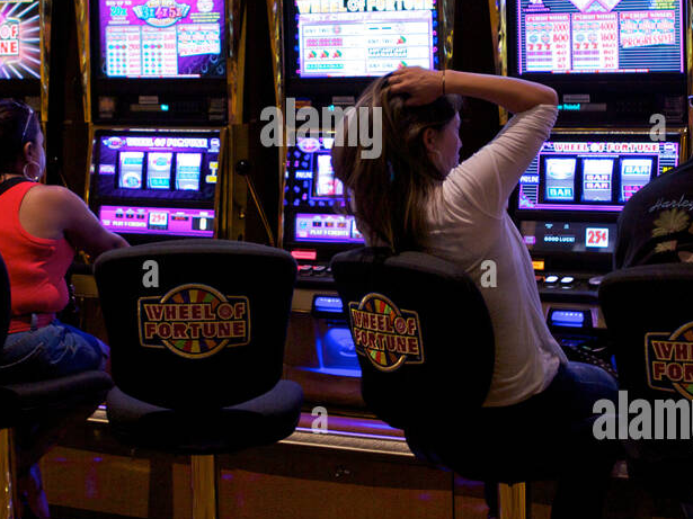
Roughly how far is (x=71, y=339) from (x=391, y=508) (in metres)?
1.05

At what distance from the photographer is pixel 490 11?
181 inches

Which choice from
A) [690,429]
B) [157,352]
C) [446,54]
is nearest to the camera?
[690,429]

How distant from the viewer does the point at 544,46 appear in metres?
4.35

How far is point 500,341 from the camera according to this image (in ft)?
11.1

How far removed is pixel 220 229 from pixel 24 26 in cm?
115

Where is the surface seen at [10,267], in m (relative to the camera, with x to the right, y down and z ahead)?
(-0.94, 0.02, 4.26)

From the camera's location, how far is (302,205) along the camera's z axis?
4.68 metres

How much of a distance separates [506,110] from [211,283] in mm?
1207

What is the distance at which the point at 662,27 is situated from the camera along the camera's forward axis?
4.18 m

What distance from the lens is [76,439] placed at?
507 cm

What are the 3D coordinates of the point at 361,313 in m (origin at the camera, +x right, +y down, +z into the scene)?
(0.03, 0.12, 3.43)

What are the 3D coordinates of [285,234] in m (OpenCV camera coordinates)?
(-0.19, -0.08, 4.71)

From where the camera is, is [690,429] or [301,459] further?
[301,459]

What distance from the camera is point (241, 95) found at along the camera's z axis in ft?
15.9

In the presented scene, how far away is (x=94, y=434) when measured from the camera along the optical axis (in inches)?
198

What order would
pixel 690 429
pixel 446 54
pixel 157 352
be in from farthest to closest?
pixel 446 54 > pixel 157 352 > pixel 690 429

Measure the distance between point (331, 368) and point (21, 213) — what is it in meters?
1.08

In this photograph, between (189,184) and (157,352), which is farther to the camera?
(189,184)

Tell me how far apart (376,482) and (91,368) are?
901 millimetres

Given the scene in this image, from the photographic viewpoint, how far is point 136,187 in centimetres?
498

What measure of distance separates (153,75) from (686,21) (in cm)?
179

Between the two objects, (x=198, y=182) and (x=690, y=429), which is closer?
(x=690, y=429)
